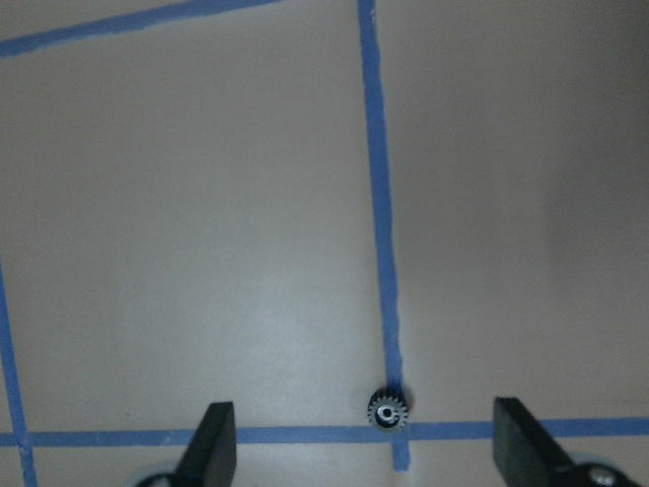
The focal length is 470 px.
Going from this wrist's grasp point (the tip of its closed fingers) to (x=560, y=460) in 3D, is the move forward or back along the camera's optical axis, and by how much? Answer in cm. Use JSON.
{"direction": "back", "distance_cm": 4.9}

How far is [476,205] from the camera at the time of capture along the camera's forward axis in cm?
24.0

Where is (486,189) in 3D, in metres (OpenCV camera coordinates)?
(0.080, -0.027, 0.238)

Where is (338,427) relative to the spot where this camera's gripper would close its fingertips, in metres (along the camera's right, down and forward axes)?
(-0.005, 0.045, 0.104)

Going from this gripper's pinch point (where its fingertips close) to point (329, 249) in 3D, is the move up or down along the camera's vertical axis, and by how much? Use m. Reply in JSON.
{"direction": "up", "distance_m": 0.055}

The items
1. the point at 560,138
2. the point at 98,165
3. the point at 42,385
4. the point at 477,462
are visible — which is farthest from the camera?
the point at 42,385

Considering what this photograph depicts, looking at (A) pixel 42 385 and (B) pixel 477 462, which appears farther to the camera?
(A) pixel 42 385

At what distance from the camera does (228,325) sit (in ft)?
0.884

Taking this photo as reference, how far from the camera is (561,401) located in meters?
0.242

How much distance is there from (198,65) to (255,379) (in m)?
0.178

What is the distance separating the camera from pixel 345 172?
249 mm

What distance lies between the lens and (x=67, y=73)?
27.2 centimetres

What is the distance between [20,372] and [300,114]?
0.786 feet

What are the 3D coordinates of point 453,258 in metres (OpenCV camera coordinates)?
(0.066, 0.008, 0.244)

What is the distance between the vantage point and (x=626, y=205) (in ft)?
0.747

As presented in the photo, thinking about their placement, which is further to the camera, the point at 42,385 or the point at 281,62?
the point at 42,385

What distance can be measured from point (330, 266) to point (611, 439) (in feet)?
0.557

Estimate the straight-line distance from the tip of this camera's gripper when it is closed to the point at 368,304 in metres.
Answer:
0.098

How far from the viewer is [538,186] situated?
0.234 meters

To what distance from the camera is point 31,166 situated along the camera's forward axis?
11.12 inches

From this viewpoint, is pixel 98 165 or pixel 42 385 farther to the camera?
pixel 42 385

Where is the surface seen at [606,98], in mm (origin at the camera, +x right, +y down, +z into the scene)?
(134, -69, 224)

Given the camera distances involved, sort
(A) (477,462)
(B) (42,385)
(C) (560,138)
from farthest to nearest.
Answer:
(B) (42,385), (A) (477,462), (C) (560,138)

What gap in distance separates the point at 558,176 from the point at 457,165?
4.8 cm

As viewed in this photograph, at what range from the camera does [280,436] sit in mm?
270

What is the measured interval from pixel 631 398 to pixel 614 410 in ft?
0.034

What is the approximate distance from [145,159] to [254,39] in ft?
0.297
